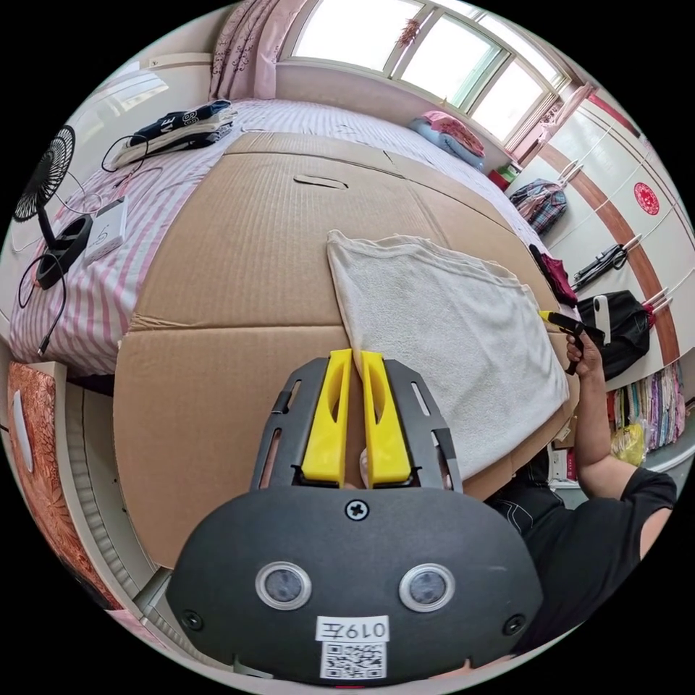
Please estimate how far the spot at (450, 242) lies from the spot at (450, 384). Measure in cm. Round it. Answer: 43 centimeters.
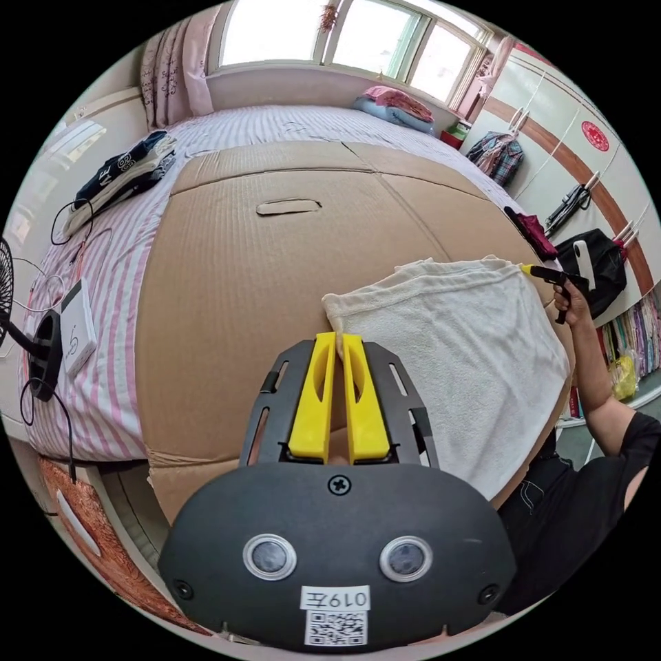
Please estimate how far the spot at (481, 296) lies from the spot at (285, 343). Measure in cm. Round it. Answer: 43 centimeters.
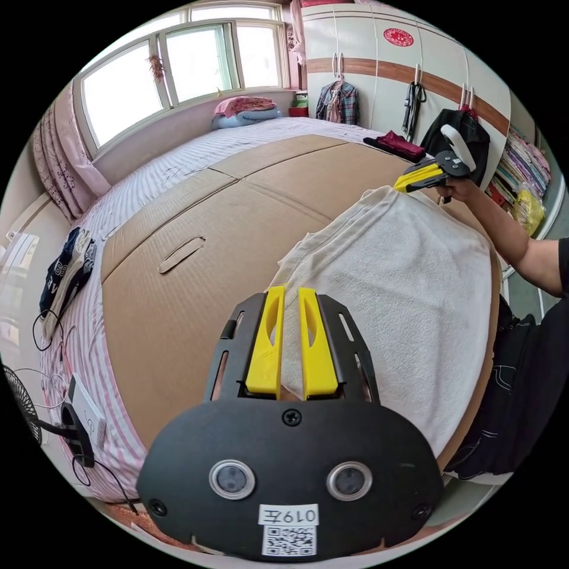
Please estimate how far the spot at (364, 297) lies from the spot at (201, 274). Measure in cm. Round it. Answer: 33 centimeters.
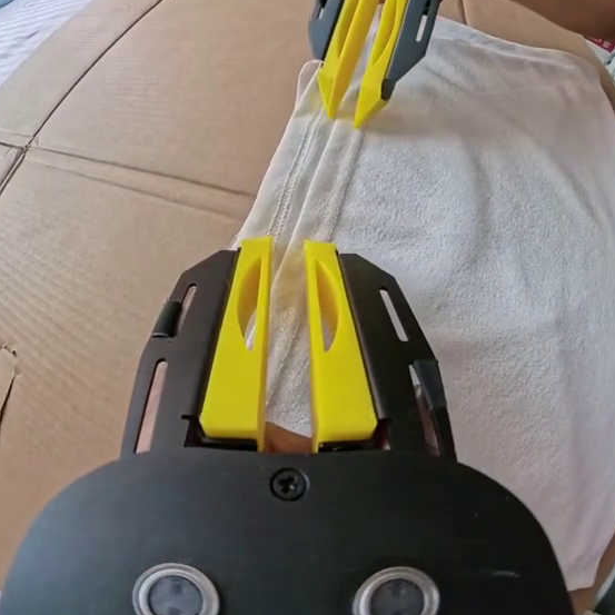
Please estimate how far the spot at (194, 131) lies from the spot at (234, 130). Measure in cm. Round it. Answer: 5 centimeters.
